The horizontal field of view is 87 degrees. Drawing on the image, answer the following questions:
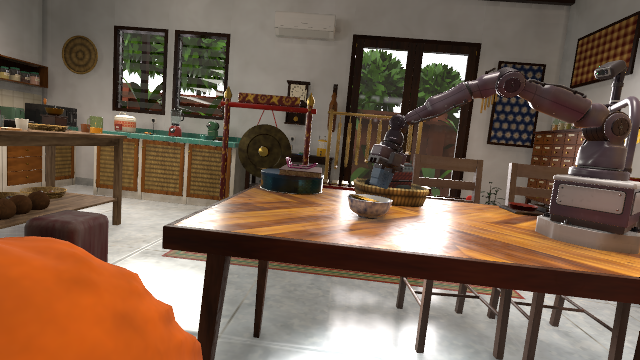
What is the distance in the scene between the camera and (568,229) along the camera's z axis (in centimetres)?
89.0

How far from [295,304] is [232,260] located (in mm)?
810

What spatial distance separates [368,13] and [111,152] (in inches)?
152.20

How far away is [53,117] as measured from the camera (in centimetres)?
302.1

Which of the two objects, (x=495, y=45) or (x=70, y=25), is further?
(x=70, y=25)

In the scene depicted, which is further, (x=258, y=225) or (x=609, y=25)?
(x=609, y=25)

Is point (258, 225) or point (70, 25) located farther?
point (70, 25)

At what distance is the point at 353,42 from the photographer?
15.040 feet

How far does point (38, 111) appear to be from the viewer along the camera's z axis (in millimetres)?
4474

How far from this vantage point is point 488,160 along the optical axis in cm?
462.2

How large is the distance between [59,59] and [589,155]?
6.30 meters

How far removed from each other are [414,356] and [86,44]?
18.855ft

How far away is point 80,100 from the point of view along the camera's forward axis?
4976 millimetres

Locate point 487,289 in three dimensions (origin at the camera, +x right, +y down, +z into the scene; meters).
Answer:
(1.238, 0.810, 2.496)

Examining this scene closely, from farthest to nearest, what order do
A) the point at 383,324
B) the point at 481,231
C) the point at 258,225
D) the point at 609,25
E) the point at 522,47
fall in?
the point at 522,47 > the point at 609,25 > the point at 383,324 > the point at 481,231 > the point at 258,225

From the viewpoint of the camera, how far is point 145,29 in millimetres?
4784

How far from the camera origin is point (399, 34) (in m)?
4.54

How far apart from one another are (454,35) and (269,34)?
2496mm

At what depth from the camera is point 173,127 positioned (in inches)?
179.93

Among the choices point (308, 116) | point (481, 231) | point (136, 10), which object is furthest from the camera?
point (136, 10)

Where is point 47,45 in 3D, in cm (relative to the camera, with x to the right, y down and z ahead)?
(-397.8, -196.4, 492.9)

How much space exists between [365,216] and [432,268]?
1.019ft

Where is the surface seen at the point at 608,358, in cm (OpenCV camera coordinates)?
(137.8, 85.3, 161.3)
